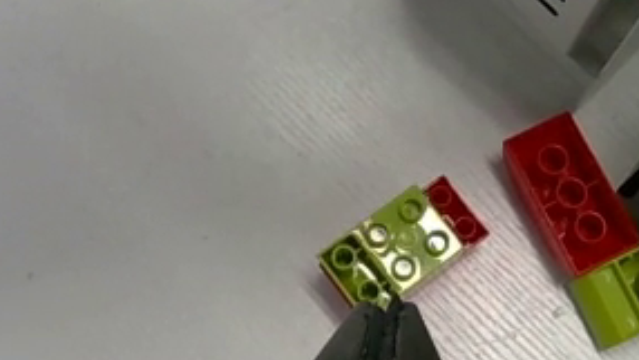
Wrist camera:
How long is the red lego @ (x=584, y=222)? [cm] Just the number.
6.2
depth from camera for the red lego @ (x=584, y=222)
[cm] Just the number.
36.6
